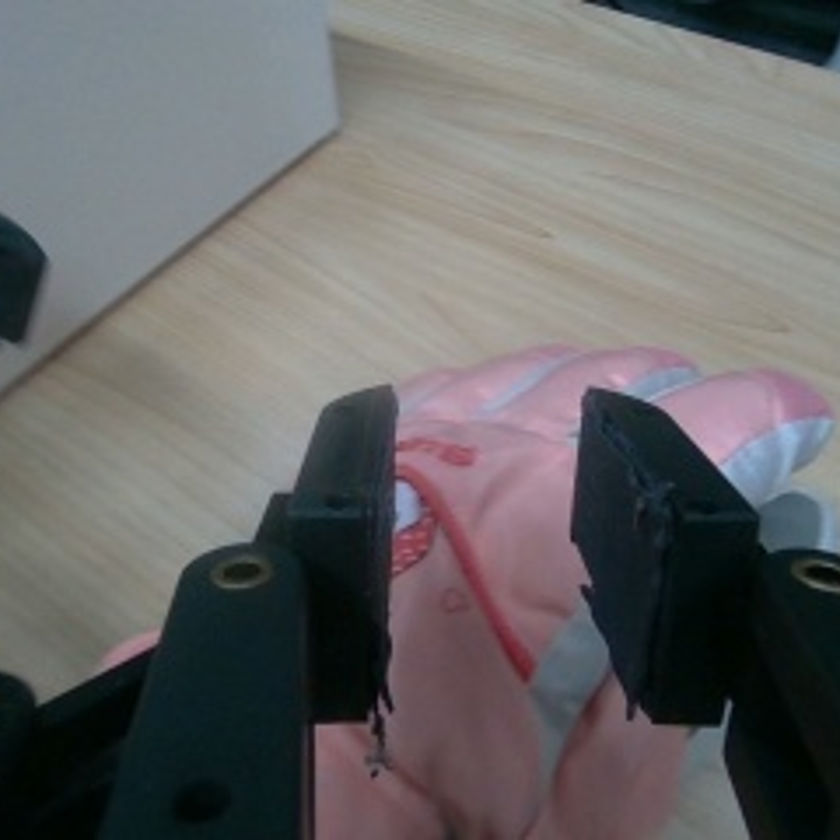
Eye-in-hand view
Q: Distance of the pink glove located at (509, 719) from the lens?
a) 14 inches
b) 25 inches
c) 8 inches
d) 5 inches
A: d)
